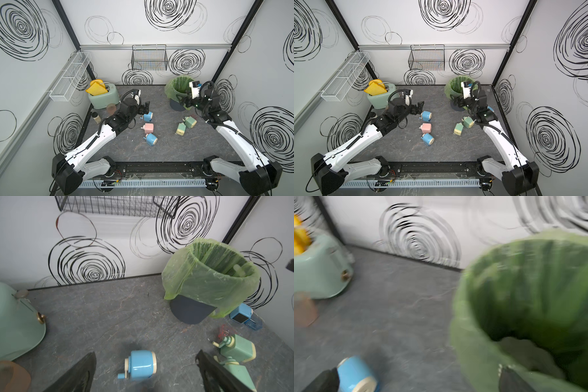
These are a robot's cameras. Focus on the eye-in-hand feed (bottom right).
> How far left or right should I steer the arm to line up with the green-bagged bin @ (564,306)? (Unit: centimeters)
right 21.6 centimetres
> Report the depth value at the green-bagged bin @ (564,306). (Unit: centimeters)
28.4 centimetres
